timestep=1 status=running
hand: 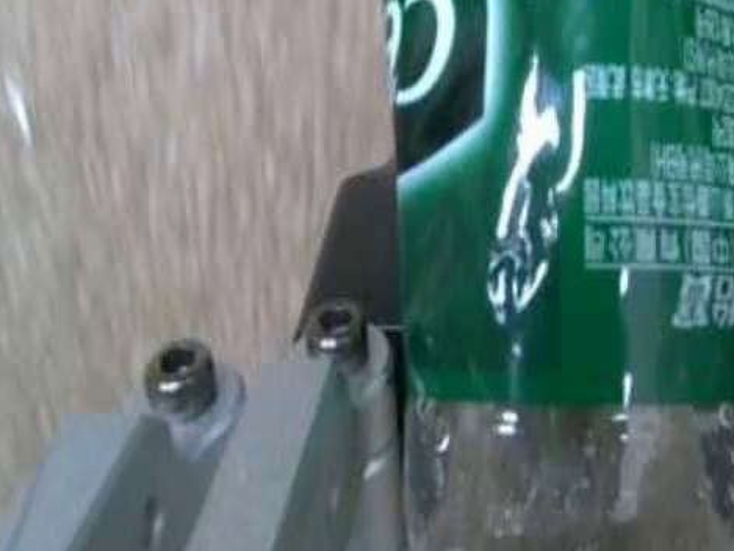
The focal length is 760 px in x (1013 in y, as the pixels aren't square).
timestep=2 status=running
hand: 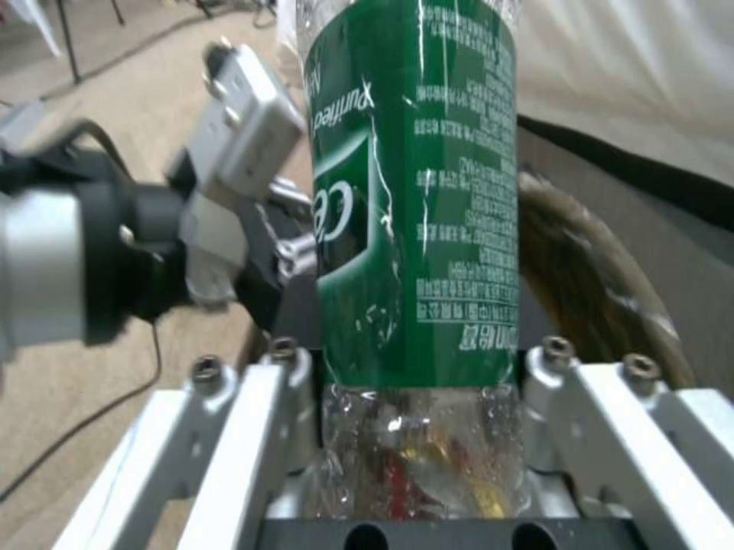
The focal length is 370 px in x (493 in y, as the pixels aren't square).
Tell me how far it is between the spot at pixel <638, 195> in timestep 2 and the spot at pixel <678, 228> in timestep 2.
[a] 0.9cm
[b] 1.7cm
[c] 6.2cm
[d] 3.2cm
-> c
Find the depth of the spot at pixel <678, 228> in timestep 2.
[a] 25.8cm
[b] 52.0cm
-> b
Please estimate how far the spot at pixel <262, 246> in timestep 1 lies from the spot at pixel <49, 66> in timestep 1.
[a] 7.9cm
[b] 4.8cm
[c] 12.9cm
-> b
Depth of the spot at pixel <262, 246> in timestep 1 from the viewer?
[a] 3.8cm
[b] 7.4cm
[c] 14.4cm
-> c
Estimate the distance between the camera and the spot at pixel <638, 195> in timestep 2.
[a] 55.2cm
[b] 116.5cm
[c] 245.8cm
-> a
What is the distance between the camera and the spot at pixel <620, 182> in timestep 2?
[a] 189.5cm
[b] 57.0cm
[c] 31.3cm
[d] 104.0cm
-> b
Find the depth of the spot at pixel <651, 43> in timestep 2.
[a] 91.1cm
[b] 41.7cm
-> b
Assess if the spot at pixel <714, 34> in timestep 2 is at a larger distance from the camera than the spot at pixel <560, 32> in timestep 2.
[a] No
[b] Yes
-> a
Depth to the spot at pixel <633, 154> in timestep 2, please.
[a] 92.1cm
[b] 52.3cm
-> b
